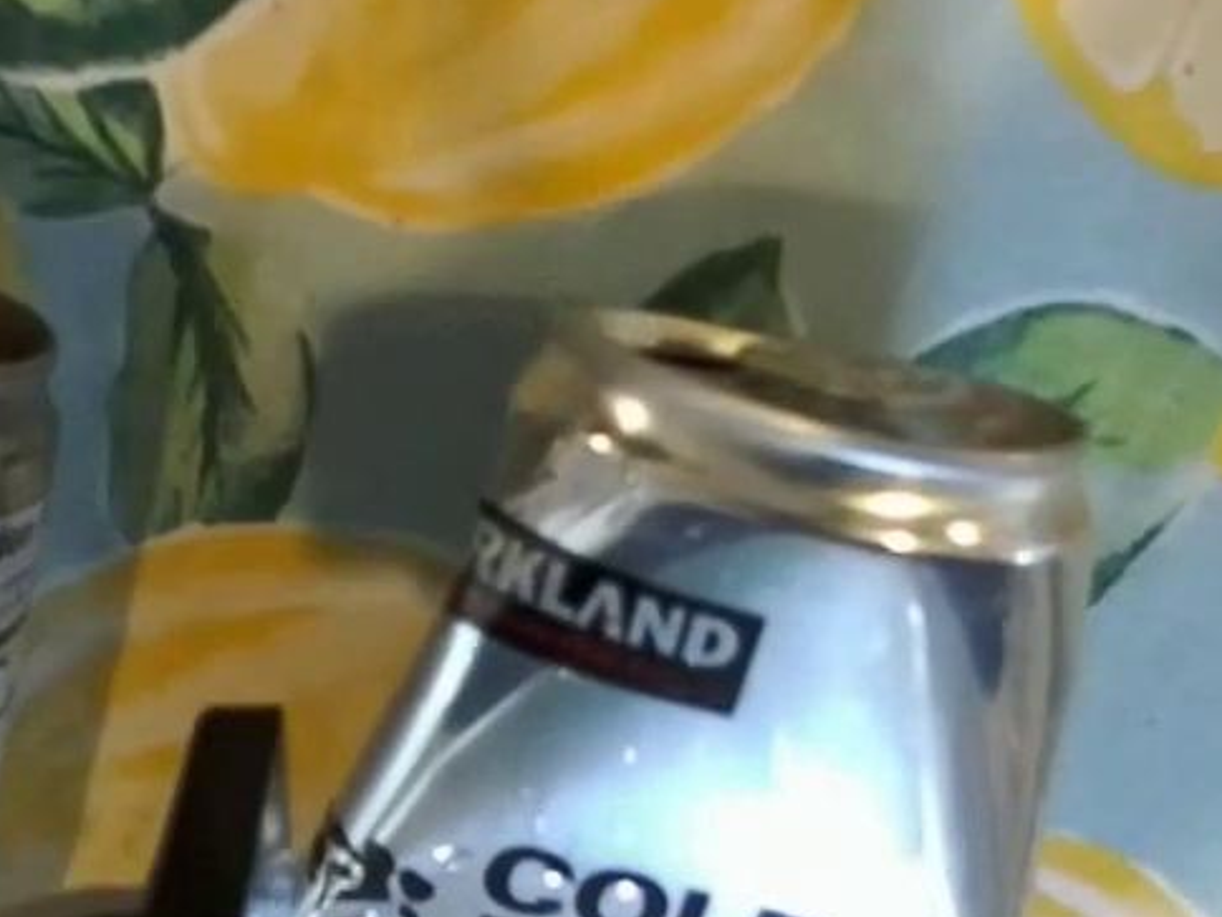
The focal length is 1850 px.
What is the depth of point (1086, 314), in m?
0.203
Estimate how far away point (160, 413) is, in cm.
20.3
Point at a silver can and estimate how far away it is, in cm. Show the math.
Location: (667, 887)
Edges: (396, 701), (1038, 829)
Span in the image = sqrt((1038 - 396)**2 + (829 - 701)**2) = 655 px
True span ~ 6.2 cm
Distance = focal length * true span / span in the image = 1850 * 6.2 / 655 = 17.5 cm
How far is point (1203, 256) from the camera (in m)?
0.201
